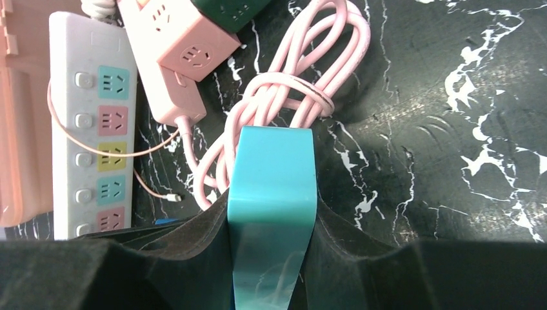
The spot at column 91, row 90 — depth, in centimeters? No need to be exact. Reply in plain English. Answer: The spot at column 91, row 90 sits 28 centimeters from the camera.
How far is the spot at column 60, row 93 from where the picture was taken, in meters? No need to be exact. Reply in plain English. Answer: The distance from the camera to the spot at column 60, row 93 is 0.27 meters.
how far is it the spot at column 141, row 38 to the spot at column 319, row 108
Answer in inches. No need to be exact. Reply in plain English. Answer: Measured point to point, the spot at column 141, row 38 and the spot at column 319, row 108 are 7 inches apart.
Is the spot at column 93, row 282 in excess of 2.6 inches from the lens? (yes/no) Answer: no
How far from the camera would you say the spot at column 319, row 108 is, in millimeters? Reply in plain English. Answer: Along the camera's viewing axis, the spot at column 319, row 108 is 182 millimeters out.
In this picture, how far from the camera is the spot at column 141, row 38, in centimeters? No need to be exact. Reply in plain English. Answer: In camera coordinates, the spot at column 141, row 38 has a depth of 26 centimeters.
